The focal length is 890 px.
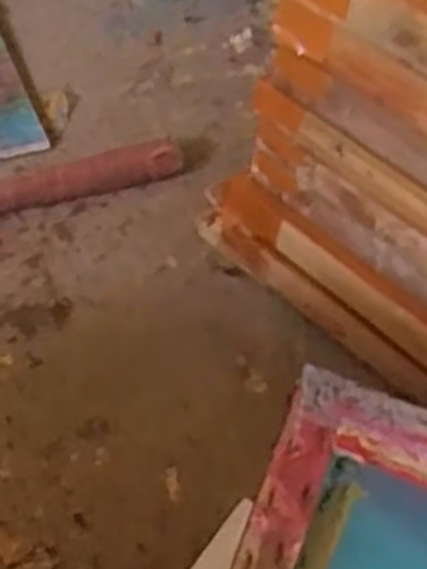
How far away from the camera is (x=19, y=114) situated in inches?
36.14

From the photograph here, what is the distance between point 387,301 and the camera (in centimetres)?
71.3

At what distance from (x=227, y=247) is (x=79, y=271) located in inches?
5.41

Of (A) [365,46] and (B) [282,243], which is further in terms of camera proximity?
(B) [282,243]

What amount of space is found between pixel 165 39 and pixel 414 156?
484 mm

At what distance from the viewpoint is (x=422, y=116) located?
1.921 feet

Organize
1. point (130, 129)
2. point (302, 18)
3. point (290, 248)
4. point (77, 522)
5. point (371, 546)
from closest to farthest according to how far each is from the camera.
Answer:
point (371, 546), point (302, 18), point (77, 522), point (290, 248), point (130, 129)

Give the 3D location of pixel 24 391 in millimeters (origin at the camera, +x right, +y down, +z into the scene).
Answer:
(-157, 88, 738)

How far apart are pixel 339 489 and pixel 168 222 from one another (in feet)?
1.219

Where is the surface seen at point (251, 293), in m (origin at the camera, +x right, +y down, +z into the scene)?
(0.034, 0.007, 0.808)

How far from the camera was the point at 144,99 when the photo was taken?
3.151 ft

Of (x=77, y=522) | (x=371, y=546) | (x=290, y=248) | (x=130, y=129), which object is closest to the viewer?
(x=371, y=546)

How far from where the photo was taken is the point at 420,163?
2.007ft

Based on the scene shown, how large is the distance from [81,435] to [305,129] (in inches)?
11.81

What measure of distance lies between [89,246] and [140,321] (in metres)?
0.093

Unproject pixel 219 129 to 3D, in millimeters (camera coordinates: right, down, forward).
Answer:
(7, -165, 939)

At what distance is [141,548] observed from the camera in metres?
0.670

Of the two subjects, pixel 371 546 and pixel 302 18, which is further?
pixel 302 18

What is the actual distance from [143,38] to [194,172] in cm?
21.4

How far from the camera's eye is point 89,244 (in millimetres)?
830

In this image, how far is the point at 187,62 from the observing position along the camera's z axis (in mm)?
978

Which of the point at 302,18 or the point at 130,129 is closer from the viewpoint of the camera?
the point at 302,18

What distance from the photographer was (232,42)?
1.010 metres
